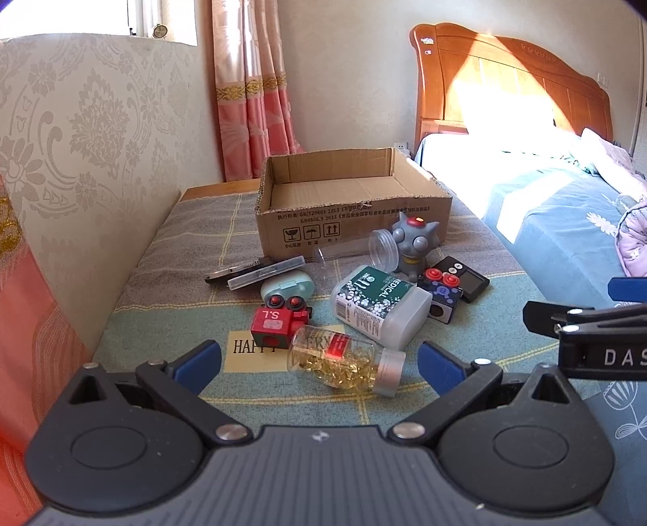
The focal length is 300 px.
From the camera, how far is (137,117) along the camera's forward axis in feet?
1.30

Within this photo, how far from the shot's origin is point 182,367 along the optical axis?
100mm

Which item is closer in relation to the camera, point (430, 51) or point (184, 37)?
point (184, 37)

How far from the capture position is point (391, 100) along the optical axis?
1.43m

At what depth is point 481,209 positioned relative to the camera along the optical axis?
956 millimetres

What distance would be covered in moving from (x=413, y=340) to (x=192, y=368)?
0.779 ft

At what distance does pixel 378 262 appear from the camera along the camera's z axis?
36.1 cm

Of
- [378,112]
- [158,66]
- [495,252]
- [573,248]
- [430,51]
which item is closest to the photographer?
[495,252]

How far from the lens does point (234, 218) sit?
497 mm

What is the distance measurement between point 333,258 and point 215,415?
1.111 ft

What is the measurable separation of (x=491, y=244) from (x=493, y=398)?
0.40 meters

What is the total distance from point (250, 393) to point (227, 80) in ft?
3.12

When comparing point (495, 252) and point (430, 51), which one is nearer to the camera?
point (495, 252)

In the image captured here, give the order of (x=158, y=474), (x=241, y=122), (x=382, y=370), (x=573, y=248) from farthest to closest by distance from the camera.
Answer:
(x=241, y=122)
(x=573, y=248)
(x=382, y=370)
(x=158, y=474)

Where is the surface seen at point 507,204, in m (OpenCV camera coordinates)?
(0.592, -0.212, 0.804)

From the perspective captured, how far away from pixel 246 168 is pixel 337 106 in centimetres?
73.6

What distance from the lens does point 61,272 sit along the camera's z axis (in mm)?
235

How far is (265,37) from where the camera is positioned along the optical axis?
2.784ft

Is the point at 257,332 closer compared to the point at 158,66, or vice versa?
the point at 257,332

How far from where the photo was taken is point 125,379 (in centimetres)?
8.0

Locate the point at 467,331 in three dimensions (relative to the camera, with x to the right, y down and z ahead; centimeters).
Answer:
(15.8, 6.4, 29.3)

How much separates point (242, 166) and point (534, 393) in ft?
3.58

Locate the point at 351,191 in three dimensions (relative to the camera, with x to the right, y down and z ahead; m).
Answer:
(0.057, -0.146, 0.534)
